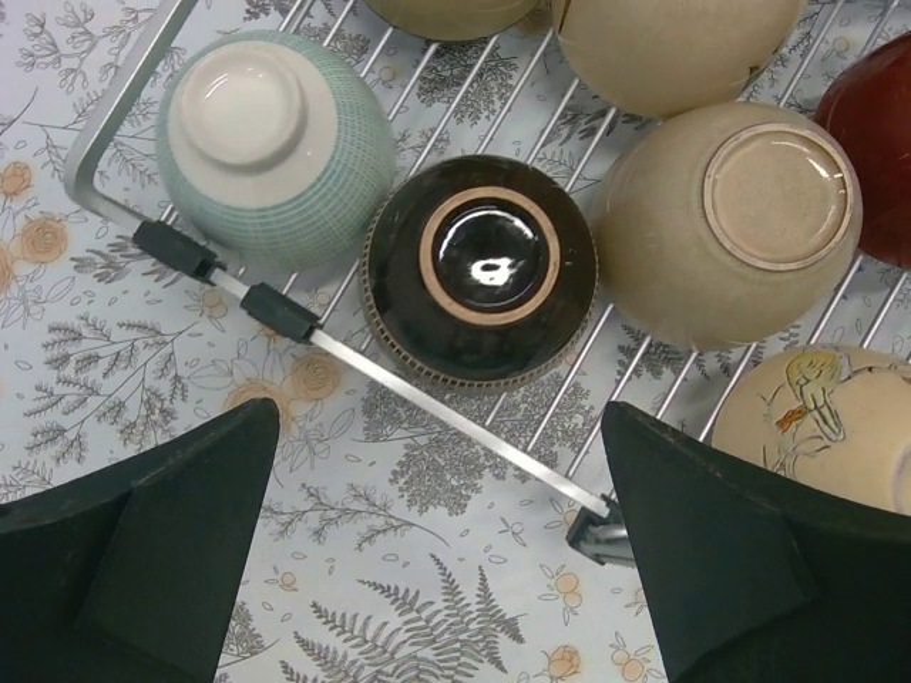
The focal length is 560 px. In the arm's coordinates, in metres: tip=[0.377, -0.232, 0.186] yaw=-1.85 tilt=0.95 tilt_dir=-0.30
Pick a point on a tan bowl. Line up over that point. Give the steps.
Tan bowl: pixel (726, 221)
Where the gripper would land: (435, 404)
Offset right in the picture ≈ 0.111 m
Offset up in the picture ≈ 0.071 m
Picture right, in the arm's axes = (cos(yaw), sin(yaw)) = (cos(-1.85), sin(-1.85)) = (-0.276, -0.961)
Picture up, in the arm's axes = (-sin(yaw), cos(yaw)) = (0.961, -0.276)
Move = offset right × picture right + offset up × picture up = 0.111 × (-0.276, -0.961) + 0.071 × (0.961, -0.276) = (0.038, -0.126) m
New position = tip + move = (0.377, -0.232) + (0.038, -0.126) = (0.415, -0.358) m
Distance to move = √(0.038² + (-0.126)²) = 0.132 m
Already lined up (within 0.02 m)? 0.132 ≥ 0.02, so no
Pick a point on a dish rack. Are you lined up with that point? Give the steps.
Dish rack: pixel (602, 532)
Where the gripper would land: (435, 404)
Offset right in the picture ≈ 0.074 m
Offset up in the picture ≈ -0.057 m
Picture right, in the arm's axes = (cos(yaw), sin(yaw)) = (cos(-1.85), sin(-1.85)) = (-0.276, -0.961)
Picture up, in the arm's axes = (-sin(yaw), cos(yaw)) = (0.961, -0.276)
Move = offset right × picture right + offset up × picture up = 0.074 × (-0.276, -0.961) + (-0.057) × (0.961, -0.276) = (-0.075, -0.055) m
New position = tip + move = (0.377, -0.232) + (-0.075, -0.055) = (0.302, -0.287) m
Distance to move = √((-0.075)² + (-0.055)²) = 0.093 m
Lined up (within 0.02 m)? 0.093 ≥ 0.02, so no
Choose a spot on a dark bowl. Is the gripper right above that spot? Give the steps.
Dark bowl: pixel (478, 263)
Where the gripper would land: (435, 404)
Offset right in the picture ≈ 0.016 m
Offset up in the picture ≈ 0.053 m
Picture right, in the arm's axes = (cos(yaw), sin(yaw)) = (cos(-1.85), sin(-1.85)) = (-0.276, -0.961)
Picture up, in the arm's axes = (-sin(yaw), cos(yaw)) = (0.961, -0.276)
Move = offset right × picture right + offset up × picture up = 0.016 × (-0.276, -0.961) + 0.053 × (0.961, -0.276) = (0.047, -0.030) m
New position = tip + move = (0.377, -0.232) + (0.047, -0.030) = (0.424, -0.262) m
Distance to move = √(0.047² + (-0.030)²) = 0.056 m
Lined up (within 0.02 m)? 0.056 ≥ 0.02, so no
